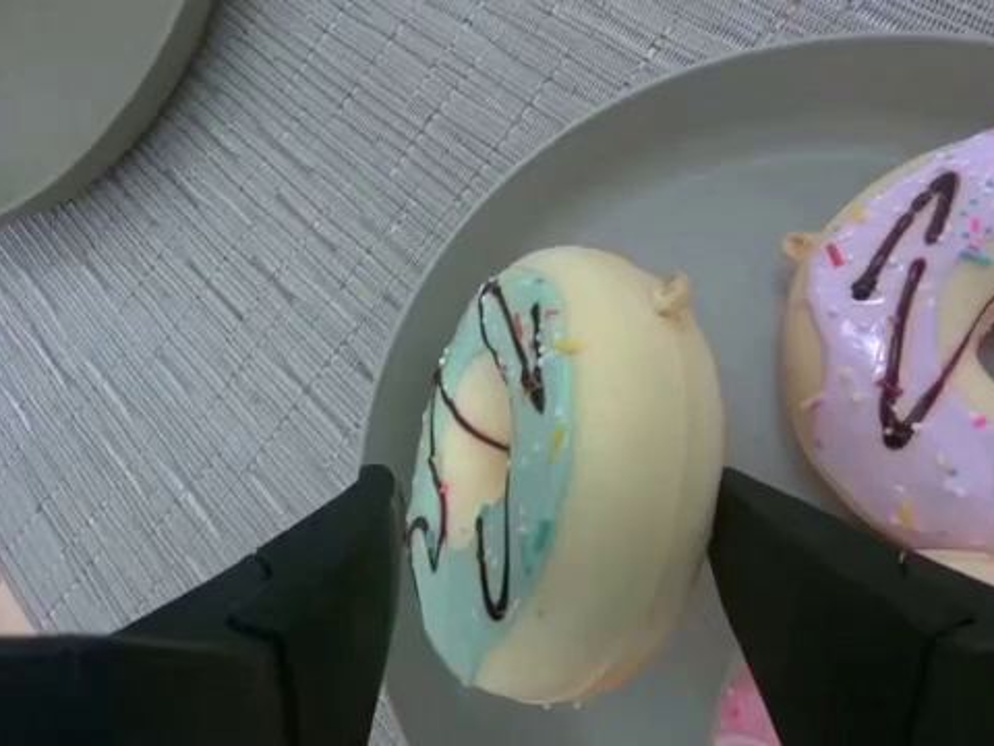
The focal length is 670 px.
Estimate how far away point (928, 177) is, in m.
0.120
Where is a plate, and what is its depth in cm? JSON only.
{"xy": [725, 158], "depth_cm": 15.8}
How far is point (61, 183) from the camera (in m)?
0.222
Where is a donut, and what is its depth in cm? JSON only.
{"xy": [568, 458], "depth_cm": 8.7}
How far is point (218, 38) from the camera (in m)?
0.231
